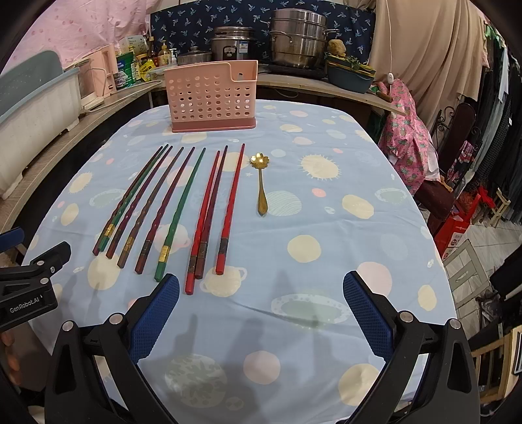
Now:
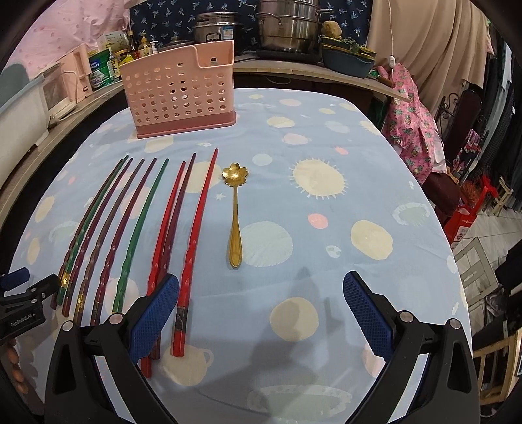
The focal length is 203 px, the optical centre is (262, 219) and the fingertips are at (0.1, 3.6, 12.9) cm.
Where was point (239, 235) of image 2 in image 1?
[265, 197]
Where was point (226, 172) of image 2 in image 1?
[253, 158]
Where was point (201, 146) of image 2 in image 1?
[231, 141]
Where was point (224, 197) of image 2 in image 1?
[252, 175]
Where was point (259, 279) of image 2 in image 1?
[279, 223]
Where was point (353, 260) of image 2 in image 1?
[343, 217]
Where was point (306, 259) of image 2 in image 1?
[311, 213]
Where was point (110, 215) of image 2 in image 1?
[158, 184]
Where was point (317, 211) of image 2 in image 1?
[318, 187]
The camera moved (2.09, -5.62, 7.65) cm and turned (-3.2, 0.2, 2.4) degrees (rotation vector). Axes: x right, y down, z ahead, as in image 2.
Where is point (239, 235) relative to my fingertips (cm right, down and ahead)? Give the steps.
In image 1: (265, 197)
Lens distortion: small
Corrected for the turn = (265, 197) rotated by (3.2, -0.2, -2.4) degrees = (263, 185)
Shift in y = 185 - 235 = -50 px
Pixels from centre = 185 - 219 = -34 px
Depth = (focal length * move down - pixels from centre * move ahead) / shift = (203 * (-5.62) - (-34) * 7.65) / (-50) = (-1140.86 - (-260.1)) / (-50) = -880.76 / (-50) = 17.6 cm
Right of the camera = (x - centre x) * depth / focal length = (239 - 262) * 17.6 / 203 = -2.0 cm
Down from the camera = (y - centre y) * depth / focal length = (235 - 219) * 17.6 / 203 = 1.4 cm
From the fingertips = (right, down, depth) - fingertips = (-2.0, 1.4, 17.6) - (0.1, 3.6, 12.9) = (-2.1, -2.2, 4.7) cm
Between the fingers? no
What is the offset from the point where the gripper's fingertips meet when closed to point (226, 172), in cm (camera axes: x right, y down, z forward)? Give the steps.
In image 1: (253, 158)
Lens distortion: small
Corrected for the turn = (253, 158) rotated by (3.2, -0.2, -2.4) degrees = (249, 146)
Shift in y = 146 - 172 = -26 px
Pixels from centre = 146 - 219 = -73 px
Depth = (focal length * move down - pixels from centre * move ahead) / shift = (203 * (-5.62) - (-73) * 7.65) / (-26) = (-1140.86 - (-558.45)) / (-26) = -582.41 / (-26) = 22.4 cm
Right of the camera ~ -4.1 cm
Down from the camera ~ -5.4 cm
From the fingertips = (right, down, depth) - fingertips = (-4.1, -5.4, 22.4) - (0.1, 3.6, 12.9) = (-4.2, -9.0, 9.5) cm
Between the fingers? no
